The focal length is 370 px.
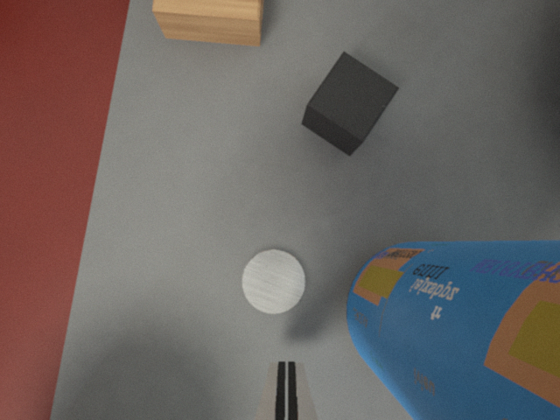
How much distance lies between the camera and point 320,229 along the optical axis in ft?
0.479

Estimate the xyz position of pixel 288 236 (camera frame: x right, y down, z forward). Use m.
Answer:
(0.003, 0.010, 0.145)

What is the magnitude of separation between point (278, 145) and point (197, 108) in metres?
0.036

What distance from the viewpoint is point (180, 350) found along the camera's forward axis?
0.140 metres

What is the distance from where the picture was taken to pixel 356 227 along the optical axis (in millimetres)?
147

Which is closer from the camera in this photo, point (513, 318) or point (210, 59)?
point (513, 318)

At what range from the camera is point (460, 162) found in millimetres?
151

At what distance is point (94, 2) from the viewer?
15.2 centimetres

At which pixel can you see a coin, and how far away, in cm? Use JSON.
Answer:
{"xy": [273, 282], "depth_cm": 14.1}

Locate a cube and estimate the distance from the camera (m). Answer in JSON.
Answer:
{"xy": [348, 104], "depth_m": 0.127}

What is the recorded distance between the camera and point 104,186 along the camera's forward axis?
0.144m

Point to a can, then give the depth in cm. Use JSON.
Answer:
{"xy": [463, 327], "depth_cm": 6.2}

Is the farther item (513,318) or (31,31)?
(31,31)

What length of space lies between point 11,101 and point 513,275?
0.576ft

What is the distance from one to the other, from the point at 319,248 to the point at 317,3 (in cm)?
10.1

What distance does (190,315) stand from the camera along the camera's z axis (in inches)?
5.56

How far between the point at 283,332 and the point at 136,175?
8.3 cm

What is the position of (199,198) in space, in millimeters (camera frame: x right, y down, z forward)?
(-31, -5, 145)

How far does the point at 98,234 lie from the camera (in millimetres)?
143

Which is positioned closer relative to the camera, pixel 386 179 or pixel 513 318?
pixel 513 318
